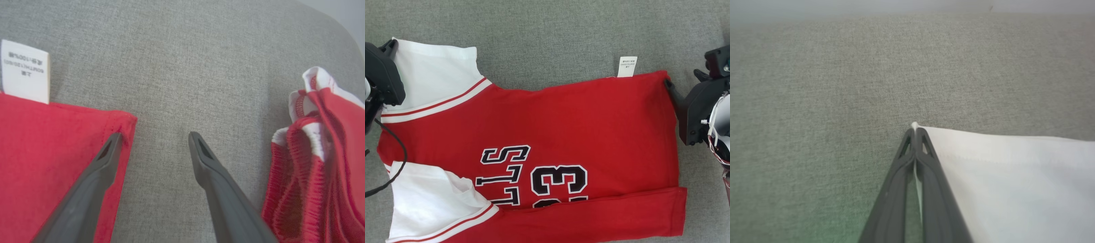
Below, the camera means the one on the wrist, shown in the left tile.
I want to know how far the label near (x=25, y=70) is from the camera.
I'd estimate 0.094 m.
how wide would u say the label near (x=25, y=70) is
0.028 m wide.
